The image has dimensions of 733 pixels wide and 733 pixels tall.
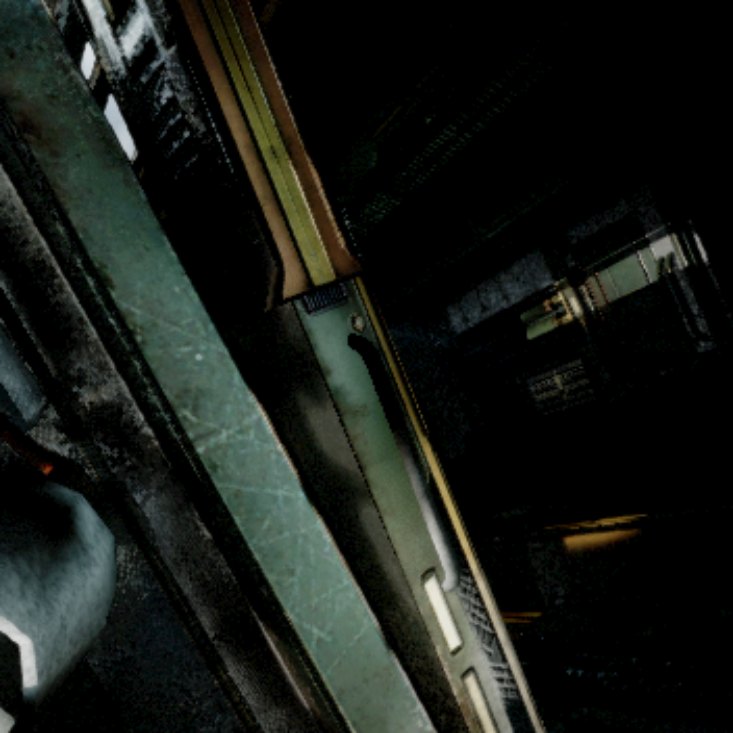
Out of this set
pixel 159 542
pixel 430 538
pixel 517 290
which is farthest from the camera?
pixel 517 290

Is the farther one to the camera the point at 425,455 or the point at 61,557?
the point at 425,455

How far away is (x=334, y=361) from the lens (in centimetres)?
118

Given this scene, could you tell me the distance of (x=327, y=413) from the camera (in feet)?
3.89

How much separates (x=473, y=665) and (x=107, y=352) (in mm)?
941

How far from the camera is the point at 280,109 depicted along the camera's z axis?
1.18 m

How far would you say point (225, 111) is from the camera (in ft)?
3.69

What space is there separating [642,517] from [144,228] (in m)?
5.97

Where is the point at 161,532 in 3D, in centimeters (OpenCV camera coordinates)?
(-53, 44, 171)

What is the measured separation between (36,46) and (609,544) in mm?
5922

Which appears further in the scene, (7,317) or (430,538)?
(7,317)

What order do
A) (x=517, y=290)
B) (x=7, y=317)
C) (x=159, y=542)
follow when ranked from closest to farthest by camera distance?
(x=7, y=317)
(x=159, y=542)
(x=517, y=290)

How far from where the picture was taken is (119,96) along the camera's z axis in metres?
1.33

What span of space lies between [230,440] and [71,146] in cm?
54

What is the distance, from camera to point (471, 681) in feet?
4.10

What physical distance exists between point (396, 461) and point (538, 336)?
10397 millimetres

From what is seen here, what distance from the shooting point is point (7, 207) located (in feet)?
4.76

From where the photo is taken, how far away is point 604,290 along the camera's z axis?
32.6 feet

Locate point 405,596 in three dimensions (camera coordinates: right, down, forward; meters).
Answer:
(0.08, 0.44, 1.22)

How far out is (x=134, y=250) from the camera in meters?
1.20

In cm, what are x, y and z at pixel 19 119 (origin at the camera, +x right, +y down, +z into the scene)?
(-54, -37, 118)

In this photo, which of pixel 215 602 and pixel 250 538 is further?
pixel 215 602

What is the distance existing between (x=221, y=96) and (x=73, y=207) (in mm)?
301
